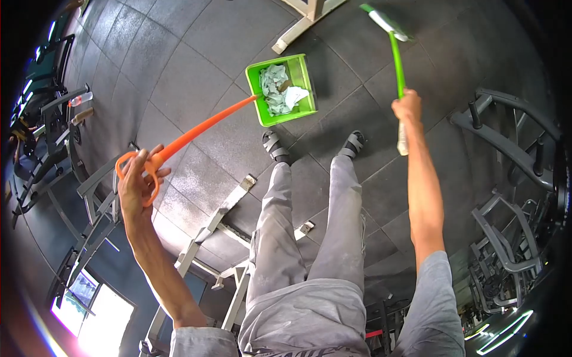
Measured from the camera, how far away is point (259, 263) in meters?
0.516

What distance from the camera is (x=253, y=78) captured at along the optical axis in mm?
751

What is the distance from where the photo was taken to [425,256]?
0.756ft

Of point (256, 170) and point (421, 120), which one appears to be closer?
point (421, 120)

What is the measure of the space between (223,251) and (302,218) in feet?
3.178

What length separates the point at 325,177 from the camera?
45.46 inches

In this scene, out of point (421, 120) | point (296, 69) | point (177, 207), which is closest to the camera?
point (421, 120)

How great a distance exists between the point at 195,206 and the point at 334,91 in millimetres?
1390

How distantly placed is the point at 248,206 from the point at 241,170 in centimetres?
29.1

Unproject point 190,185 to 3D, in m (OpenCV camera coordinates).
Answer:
(-0.761, 0.025, 1.325)

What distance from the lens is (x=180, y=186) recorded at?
1.374m

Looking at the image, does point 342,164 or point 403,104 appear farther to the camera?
point 342,164

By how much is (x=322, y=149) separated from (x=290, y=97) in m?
0.370

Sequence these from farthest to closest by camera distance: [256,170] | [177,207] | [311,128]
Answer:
[177,207] > [256,170] > [311,128]

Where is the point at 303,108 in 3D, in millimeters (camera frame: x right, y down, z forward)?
(87, -374, 880)

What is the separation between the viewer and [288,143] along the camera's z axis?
3.440 feet

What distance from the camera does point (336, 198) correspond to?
28.20 inches

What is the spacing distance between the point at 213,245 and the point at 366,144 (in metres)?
1.626

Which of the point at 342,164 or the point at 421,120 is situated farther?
the point at 342,164

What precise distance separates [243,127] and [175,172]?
713 mm

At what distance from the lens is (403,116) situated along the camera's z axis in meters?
0.361

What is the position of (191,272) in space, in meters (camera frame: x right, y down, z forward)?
(-1.388, 1.325, 2.186)

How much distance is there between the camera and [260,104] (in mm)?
832
